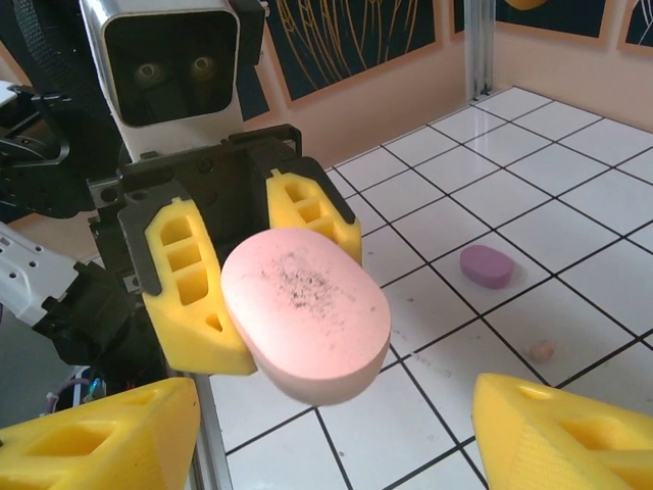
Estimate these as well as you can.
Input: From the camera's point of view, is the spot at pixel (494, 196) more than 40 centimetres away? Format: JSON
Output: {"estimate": true}
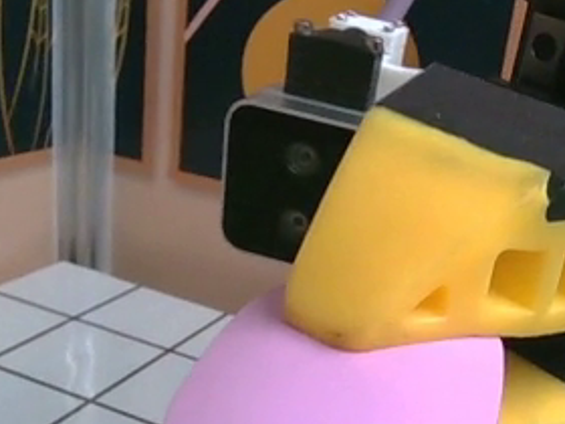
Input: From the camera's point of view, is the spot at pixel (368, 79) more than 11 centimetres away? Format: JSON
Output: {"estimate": true}
